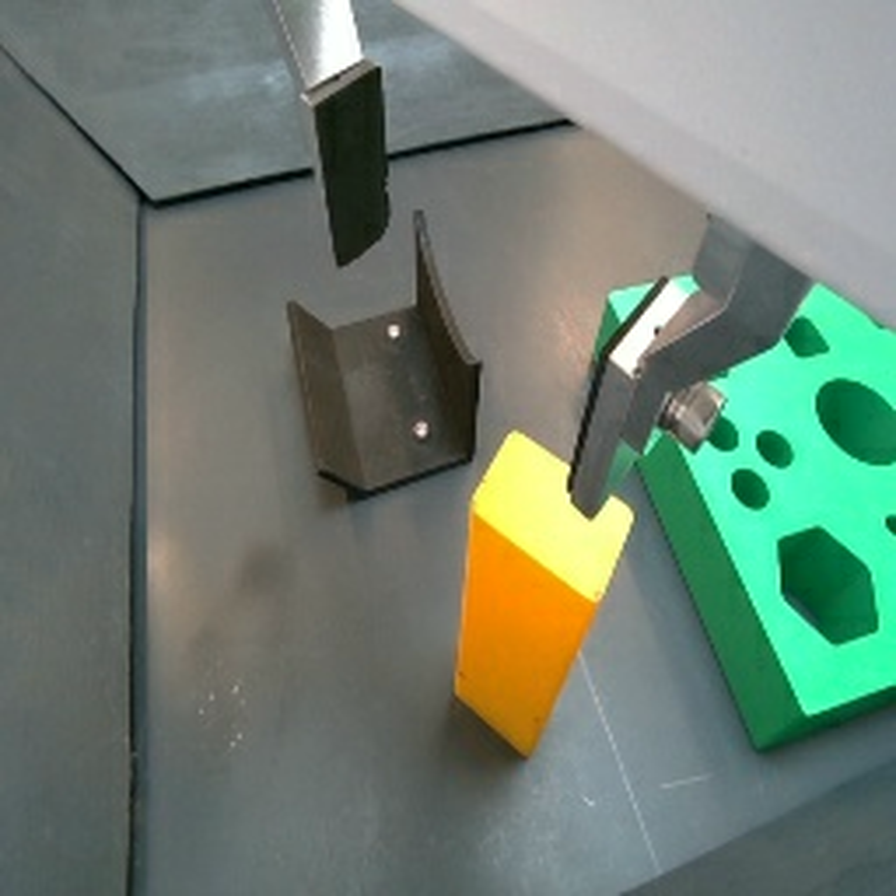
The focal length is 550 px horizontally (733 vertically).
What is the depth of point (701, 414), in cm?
12.0
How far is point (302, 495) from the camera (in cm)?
37.0
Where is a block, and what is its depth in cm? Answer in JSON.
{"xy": [540, 572], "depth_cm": 18.3}
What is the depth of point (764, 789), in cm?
28.9
